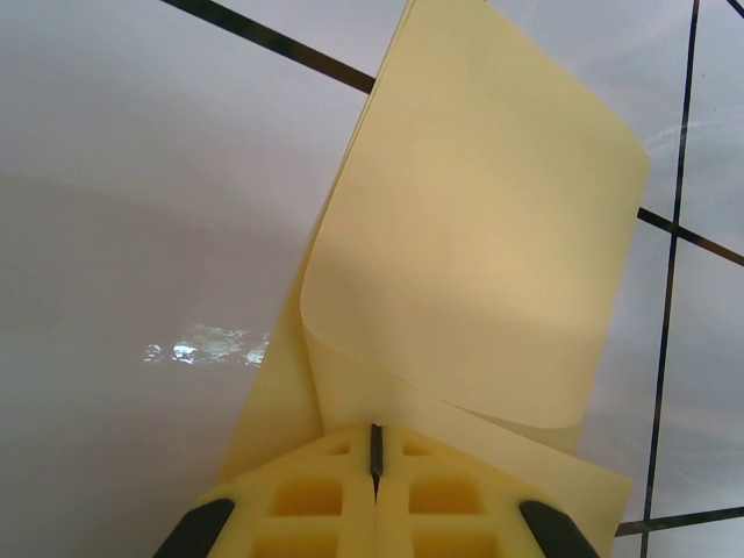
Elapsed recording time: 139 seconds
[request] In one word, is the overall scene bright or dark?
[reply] Bright
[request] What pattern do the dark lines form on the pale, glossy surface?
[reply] The dark lines cross one another to form a grid, as between tiles.
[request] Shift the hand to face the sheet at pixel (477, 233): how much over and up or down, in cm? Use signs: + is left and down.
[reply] (-2.4, -3.3)
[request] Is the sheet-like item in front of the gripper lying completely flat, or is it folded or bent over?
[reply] It is folded or bent over on itself.
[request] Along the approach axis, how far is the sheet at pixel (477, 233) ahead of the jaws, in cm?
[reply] 3.7
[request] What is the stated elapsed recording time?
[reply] 139 seconds
